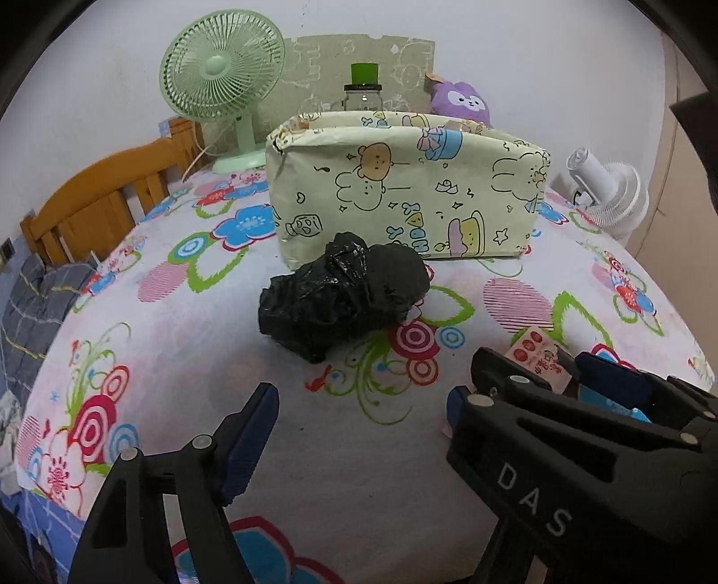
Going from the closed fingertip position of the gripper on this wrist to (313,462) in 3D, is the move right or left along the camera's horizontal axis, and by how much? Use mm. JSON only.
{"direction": "left", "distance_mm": 21}

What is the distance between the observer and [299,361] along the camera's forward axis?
0.143 meters

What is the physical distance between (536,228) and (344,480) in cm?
30.2

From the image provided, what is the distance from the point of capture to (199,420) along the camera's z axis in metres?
0.116

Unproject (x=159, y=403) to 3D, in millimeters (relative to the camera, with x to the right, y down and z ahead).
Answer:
(-114, 50, 120)

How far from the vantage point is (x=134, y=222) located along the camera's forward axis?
586 millimetres

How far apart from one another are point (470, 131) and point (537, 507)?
315mm

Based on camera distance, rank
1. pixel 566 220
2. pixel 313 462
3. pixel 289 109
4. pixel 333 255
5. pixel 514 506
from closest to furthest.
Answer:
1. pixel 514 506
2. pixel 313 462
3. pixel 333 255
4. pixel 566 220
5. pixel 289 109

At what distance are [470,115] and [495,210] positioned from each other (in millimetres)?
448

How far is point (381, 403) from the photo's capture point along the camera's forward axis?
0.413ft

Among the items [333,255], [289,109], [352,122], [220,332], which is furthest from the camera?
[289,109]

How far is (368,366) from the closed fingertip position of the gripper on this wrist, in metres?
0.014

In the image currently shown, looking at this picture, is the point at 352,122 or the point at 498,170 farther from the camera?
the point at 352,122

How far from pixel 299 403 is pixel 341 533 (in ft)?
0.211

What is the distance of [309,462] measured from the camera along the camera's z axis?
10.6 centimetres

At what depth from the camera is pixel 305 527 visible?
0.085 metres

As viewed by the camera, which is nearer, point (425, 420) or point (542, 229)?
point (425, 420)

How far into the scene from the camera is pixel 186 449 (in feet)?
0.210

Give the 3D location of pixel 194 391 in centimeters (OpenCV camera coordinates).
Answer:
(-9.2, 4.3, 12.7)

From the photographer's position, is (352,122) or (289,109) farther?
(289,109)

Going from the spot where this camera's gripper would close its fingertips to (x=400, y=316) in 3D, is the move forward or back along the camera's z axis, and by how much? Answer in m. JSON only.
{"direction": "forward", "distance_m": 0.022}

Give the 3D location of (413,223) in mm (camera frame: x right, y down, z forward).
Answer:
(34, -60, 176)

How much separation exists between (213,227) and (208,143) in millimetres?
462

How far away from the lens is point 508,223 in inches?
7.09

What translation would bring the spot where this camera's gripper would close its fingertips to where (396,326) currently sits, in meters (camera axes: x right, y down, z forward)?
(0.021, -0.028, 0.029)

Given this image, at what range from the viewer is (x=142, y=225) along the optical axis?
0.293 metres

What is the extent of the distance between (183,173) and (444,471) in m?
0.747
